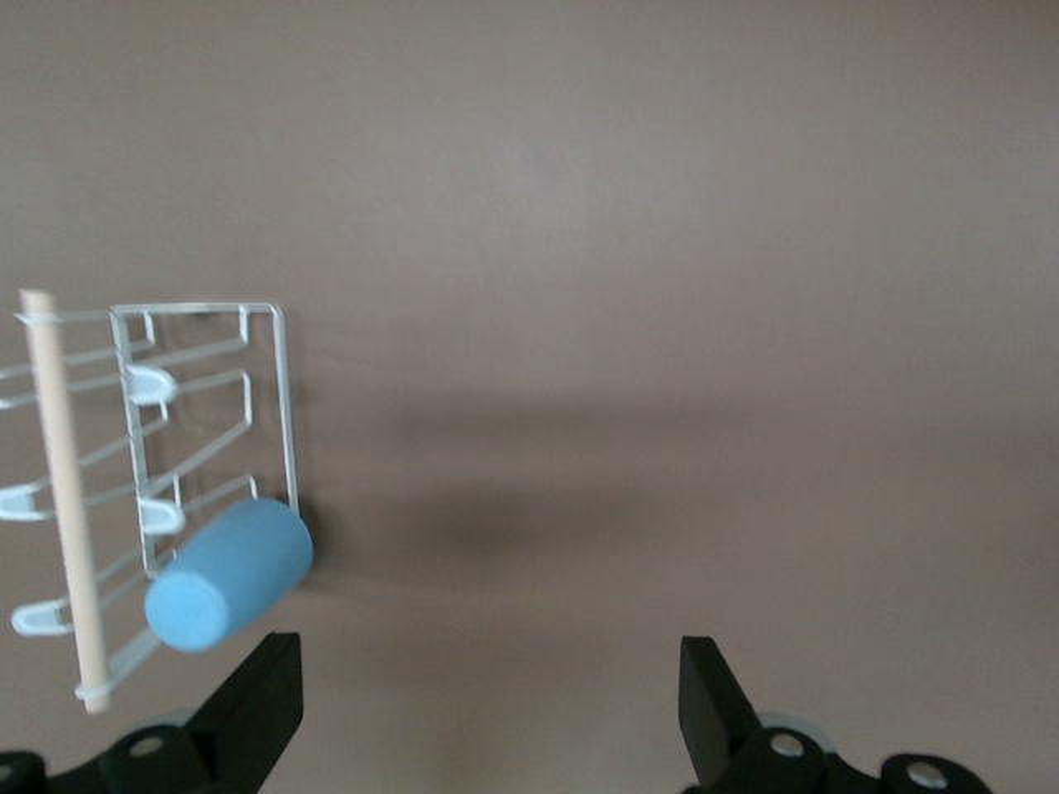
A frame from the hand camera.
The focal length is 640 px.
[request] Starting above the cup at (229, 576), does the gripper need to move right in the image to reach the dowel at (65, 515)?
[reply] no
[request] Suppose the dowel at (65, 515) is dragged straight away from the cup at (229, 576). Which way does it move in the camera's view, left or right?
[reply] left
